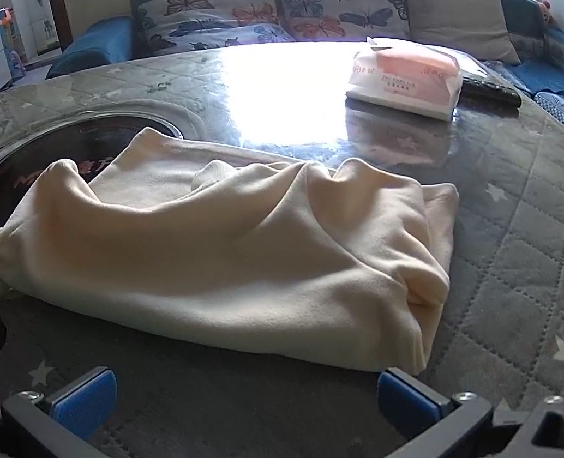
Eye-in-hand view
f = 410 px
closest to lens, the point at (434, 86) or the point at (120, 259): The point at (120, 259)
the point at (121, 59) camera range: 1341 mm
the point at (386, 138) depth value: 372 mm
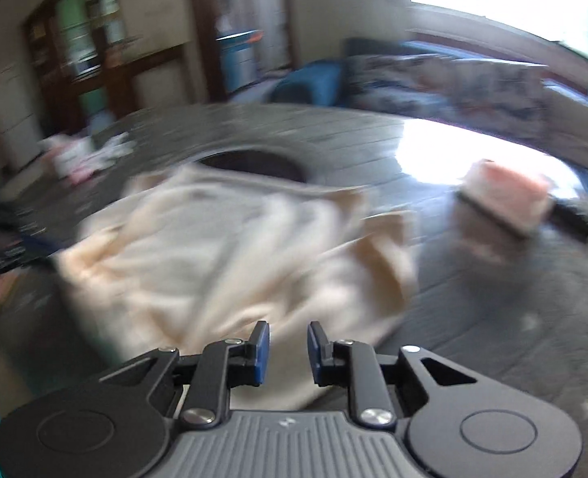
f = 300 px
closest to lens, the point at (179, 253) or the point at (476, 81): The point at (179, 253)
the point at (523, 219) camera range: 320 mm
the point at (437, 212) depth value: 388 mm
